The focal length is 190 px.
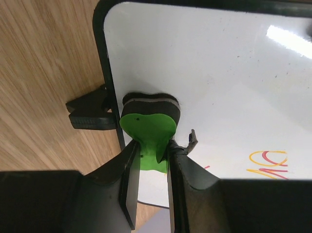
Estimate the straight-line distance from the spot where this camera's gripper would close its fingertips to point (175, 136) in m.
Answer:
0.02

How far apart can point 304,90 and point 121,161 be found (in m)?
0.11

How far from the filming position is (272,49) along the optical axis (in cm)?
9.1

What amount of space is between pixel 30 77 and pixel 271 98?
0.14 m

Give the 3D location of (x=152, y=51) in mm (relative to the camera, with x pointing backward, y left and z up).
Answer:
(-98, 2, 33)

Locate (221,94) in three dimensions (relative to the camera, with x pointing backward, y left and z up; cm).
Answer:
(-11.5, -3.9, 1.3)

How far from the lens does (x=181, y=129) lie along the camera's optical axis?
0.14m

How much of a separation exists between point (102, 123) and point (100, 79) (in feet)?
0.12

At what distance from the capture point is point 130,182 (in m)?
0.07

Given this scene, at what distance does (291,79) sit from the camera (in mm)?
103

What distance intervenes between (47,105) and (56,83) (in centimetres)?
1.8

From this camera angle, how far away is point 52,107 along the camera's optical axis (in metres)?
0.13

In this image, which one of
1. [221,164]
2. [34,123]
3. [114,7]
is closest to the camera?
[114,7]

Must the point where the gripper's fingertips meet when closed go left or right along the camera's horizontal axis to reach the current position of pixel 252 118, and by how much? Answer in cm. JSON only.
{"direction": "right", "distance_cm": 6.8}

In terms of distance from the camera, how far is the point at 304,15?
7.8 centimetres

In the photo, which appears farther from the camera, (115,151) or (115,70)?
(115,151)

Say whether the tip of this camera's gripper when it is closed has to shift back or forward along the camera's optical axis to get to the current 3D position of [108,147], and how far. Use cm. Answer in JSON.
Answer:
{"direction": "forward", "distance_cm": 5.7}

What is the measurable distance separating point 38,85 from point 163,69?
0.08 metres

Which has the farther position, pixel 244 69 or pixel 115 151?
pixel 115 151

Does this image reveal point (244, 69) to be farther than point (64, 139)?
No

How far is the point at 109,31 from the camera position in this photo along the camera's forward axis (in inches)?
3.54

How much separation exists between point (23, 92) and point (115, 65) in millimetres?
57

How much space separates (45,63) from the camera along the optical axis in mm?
109

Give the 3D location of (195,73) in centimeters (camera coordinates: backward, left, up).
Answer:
(-10.6, -2.1, 2.4)

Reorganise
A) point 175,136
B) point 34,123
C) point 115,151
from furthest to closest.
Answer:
point 115,151, point 175,136, point 34,123

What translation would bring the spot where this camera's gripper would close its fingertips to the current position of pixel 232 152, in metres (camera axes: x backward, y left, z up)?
(-0.013, -0.068, -0.014)

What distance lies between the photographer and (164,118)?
4.43 inches
